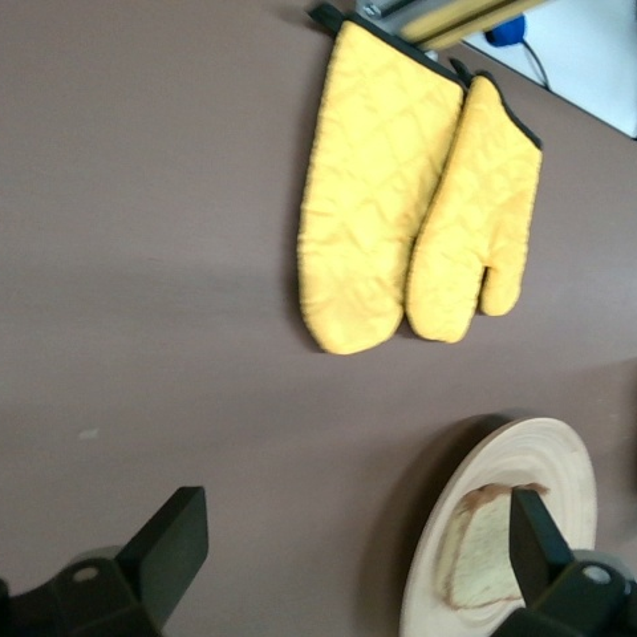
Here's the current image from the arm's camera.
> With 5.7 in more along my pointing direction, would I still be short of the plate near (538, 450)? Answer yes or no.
Yes
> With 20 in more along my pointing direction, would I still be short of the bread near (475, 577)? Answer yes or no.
No
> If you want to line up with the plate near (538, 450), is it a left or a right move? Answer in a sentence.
Relative to the end effector, the plate near (538, 450) falls on the right.
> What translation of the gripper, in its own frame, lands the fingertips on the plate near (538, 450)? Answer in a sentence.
The gripper should go 0.160 m to the right, 0.098 m down and 0.353 m forward.
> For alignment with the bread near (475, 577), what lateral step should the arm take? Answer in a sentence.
The off-center distance of the bread near (475, 577) from the gripper centerline is 0.087 m to the right.
